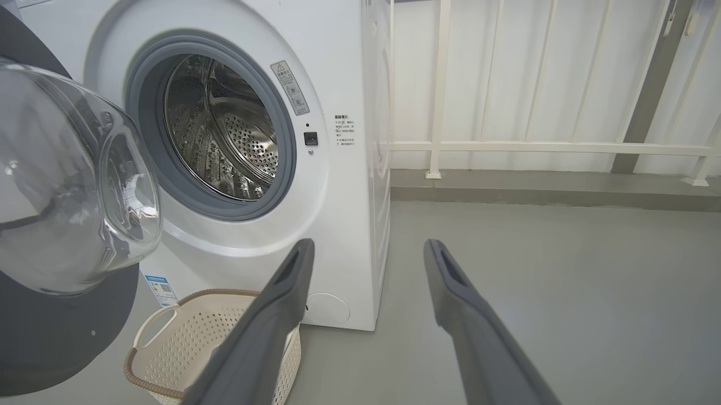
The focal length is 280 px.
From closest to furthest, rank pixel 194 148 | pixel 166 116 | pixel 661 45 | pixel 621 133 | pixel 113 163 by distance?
pixel 113 163, pixel 166 116, pixel 194 148, pixel 661 45, pixel 621 133

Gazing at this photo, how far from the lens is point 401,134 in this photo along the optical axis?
1263mm

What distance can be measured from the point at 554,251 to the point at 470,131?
0.60m

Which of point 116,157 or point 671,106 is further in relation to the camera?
point 671,106

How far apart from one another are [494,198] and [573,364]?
74.5cm

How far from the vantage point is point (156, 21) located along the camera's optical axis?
40.8cm

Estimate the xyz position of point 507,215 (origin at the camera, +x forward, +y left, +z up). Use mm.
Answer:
(1074, -570, -57)

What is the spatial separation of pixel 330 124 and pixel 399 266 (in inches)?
21.50

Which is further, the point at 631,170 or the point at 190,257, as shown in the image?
the point at 631,170

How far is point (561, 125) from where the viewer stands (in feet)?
3.73

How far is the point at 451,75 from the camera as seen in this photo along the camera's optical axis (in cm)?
113.1

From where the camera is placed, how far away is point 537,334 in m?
0.60

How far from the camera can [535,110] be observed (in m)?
1.11

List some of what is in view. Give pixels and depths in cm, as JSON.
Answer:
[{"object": "white railing", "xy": [535, 147], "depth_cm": 115.9}, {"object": "blue label", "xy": [160, 286], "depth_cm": 67.7}]

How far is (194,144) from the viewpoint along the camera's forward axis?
2.128ft

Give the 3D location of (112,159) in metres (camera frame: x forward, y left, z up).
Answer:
(0.345, 0.313, 0.052)

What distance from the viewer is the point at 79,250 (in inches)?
11.51

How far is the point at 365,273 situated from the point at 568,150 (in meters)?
1.11
